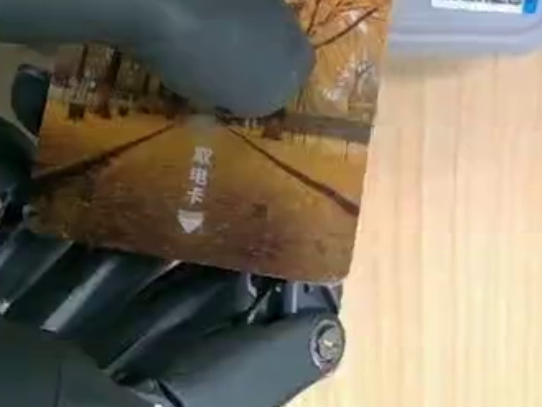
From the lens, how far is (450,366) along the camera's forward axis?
210 millimetres

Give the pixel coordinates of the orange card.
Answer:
[279, 188]

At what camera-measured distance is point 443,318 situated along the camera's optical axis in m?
0.204

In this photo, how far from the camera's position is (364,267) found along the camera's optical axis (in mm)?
191

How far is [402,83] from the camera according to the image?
0.577 ft

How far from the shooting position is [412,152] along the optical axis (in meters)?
0.183

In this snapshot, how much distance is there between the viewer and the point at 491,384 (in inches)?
8.55

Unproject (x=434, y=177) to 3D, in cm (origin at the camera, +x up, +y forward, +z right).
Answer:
(0.7, 18.7, 4.3)

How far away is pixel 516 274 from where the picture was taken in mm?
206

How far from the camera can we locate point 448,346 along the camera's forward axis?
8.17 inches

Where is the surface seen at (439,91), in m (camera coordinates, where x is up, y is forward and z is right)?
(0.028, 0.179, 0.043)
